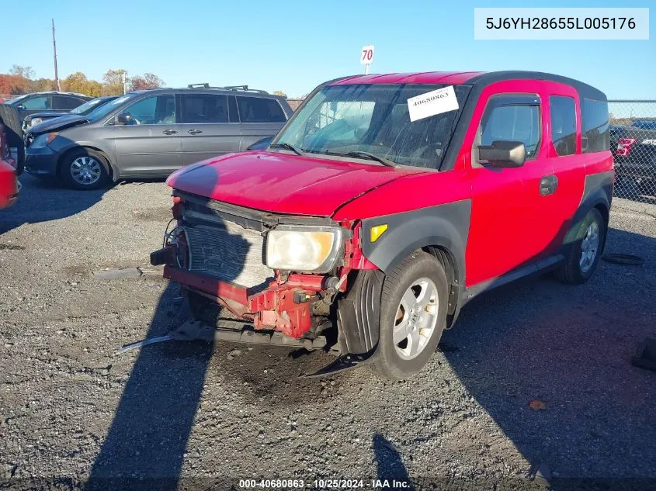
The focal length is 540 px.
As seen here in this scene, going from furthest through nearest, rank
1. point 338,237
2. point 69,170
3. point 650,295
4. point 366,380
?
point 69,170
point 650,295
point 366,380
point 338,237

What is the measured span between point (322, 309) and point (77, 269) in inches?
138

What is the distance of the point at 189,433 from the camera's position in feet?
9.96

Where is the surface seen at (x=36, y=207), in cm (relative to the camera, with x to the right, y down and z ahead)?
(-464, -60, 857)

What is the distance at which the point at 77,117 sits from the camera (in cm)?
1047

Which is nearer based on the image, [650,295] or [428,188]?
[428,188]

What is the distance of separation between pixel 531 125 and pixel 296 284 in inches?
104

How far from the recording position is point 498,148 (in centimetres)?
369

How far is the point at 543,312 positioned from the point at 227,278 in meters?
3.03

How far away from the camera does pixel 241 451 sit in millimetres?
2912

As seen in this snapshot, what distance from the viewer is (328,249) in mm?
3074

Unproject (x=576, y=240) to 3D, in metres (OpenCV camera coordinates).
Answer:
(2.45, -0.05, 5.32)

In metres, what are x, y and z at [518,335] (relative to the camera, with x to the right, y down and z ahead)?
(1.58, 0.75, 4.47)

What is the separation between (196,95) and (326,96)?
6.57m

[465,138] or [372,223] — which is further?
[465,138]

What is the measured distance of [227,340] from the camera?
371 cm

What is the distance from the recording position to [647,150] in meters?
11.1

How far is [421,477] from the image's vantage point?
2.75 meters

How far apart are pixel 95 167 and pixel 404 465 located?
9.12 metres

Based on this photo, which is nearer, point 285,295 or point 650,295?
point 285,295

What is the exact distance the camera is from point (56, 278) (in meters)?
5.43

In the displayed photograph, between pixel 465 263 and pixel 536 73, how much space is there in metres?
2.02

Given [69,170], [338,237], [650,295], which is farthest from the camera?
[69,170]
